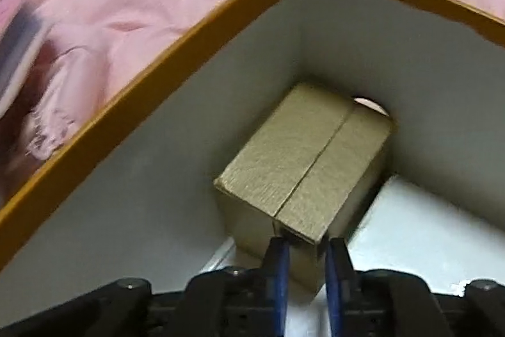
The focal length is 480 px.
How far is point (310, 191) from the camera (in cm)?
16.8
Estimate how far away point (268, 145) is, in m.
0.178
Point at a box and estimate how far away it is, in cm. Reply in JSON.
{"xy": [301, 179], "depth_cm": 17.1}
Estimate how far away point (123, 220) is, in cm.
13.4
